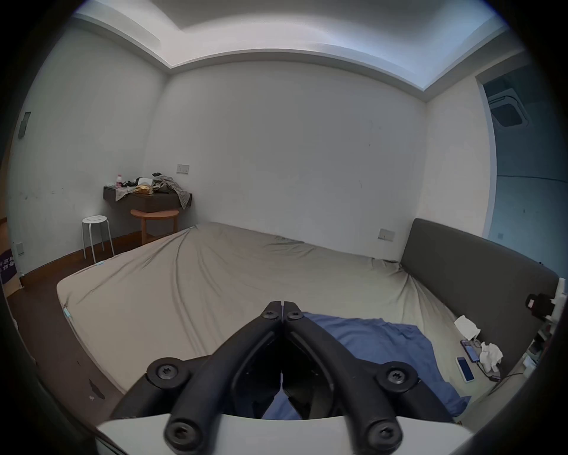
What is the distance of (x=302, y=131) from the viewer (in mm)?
1360

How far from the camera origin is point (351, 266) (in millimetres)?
1202

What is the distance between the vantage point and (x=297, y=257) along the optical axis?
1.191 meters

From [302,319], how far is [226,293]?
0.650m

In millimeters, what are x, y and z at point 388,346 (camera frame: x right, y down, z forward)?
(392, 442, 451)

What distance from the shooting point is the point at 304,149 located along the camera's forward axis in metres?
1.393

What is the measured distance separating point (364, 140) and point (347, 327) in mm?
1492

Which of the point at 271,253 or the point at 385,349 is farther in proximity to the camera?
the point at 271,253

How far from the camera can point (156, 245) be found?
84.3 cm

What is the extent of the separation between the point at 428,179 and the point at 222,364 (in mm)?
1909

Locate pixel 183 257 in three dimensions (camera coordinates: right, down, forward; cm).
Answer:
(-55.5, 16.2, 81.6)

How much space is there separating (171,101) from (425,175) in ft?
9.994

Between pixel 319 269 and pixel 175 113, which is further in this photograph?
pixel 175 113

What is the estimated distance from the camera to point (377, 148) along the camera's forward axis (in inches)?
51.11

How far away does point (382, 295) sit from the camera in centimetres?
83.1

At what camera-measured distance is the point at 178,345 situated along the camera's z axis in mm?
340

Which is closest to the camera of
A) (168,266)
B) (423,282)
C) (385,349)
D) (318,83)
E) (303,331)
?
(303,331)

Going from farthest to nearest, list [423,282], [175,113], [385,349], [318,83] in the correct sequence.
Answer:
1. [175,113]
2. [318,83]
3. [423,282]
4. [385,349]

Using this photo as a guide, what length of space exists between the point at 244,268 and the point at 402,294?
0.985m

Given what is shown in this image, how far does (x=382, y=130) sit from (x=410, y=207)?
2.614 ft

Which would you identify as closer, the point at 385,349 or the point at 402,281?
the point at 385,349

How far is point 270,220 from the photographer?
1555mm

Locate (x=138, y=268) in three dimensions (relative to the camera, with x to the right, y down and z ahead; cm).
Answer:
(-68.7, 18.8, 58.6)
